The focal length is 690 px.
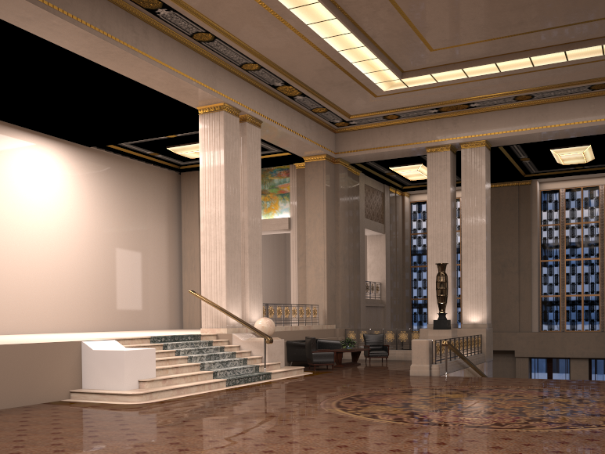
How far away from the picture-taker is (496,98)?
19.5 meters

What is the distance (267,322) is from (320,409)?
20.9ft

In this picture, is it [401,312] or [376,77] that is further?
[401,312]

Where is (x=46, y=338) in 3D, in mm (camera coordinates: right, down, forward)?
(-5022, 2174, 13352)

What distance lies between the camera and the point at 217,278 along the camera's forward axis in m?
16.3

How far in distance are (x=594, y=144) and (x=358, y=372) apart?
11.2 metres

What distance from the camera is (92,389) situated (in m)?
11.4

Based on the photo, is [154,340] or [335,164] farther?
[335,164]

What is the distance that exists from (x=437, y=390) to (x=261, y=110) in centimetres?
905

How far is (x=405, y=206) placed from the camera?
28265 millimetres

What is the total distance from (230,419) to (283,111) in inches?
468

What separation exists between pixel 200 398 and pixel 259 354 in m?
4.39

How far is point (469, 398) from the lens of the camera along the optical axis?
10.8 m

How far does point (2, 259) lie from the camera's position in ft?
57.1

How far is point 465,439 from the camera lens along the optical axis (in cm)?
710

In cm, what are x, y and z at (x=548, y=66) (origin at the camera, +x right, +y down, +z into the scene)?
(592, -382, 1736)

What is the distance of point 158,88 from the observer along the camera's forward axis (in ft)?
51.2

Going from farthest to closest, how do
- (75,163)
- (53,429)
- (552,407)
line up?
(75,163), (552,407), (53,429)

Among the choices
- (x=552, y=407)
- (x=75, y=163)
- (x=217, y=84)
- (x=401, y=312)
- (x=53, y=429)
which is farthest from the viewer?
(x=401, y=312)

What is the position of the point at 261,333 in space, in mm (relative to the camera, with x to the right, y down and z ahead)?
(-904, 2314, 14849)

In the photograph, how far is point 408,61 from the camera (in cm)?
1730

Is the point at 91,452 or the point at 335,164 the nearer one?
the point at 91,452

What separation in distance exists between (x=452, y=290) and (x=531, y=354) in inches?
263
